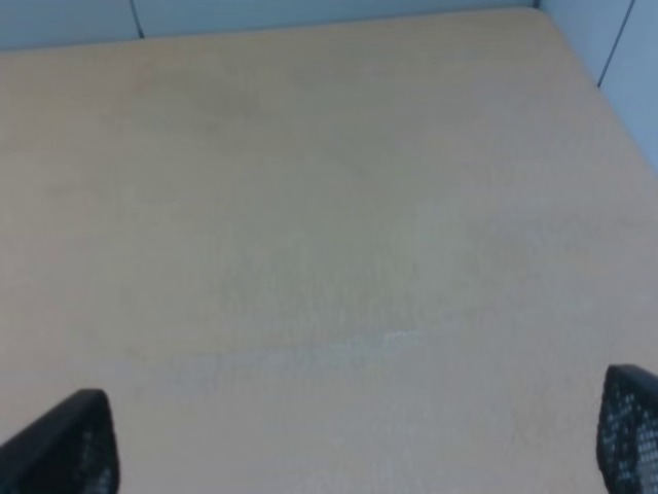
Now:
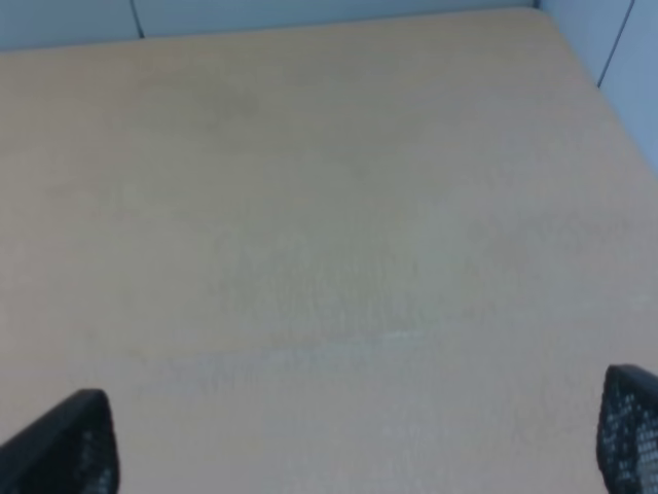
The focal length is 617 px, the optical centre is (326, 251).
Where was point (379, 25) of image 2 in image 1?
[379, 25]
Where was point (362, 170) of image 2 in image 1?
[362, 170]
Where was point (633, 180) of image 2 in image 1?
[634, 180]
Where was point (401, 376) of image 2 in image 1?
[401, 376]
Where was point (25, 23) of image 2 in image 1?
[24, 22]
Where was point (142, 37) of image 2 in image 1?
[142, 37]
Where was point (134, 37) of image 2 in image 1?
[133, 37]
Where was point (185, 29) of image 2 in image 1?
[185, 29]
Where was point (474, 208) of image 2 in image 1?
[474, 208]
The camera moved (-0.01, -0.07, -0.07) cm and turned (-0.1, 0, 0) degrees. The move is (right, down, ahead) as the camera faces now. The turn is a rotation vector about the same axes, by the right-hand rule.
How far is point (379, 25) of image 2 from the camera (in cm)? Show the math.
Match in image 1: (379, 25)
Lens distortion: small
Without the rotation = (379, 25) rotated by (0.1, 0, 0) degrees = (379, 24)
Parallax in y = 24 - 25 = -1 px, too small to triangulate
Depth ≈ 67.7 cm
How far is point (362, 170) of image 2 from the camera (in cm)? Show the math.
Match in image 1: (362, 170)
Lens distortion: small
Without the rotation = (362, 170) rotated by (0.1, 0, 0) degrees = (362, 169)
Parallax in y = 169 - 170 = -1 px, too small to triangulate
Depth ≈ 52.8 cm
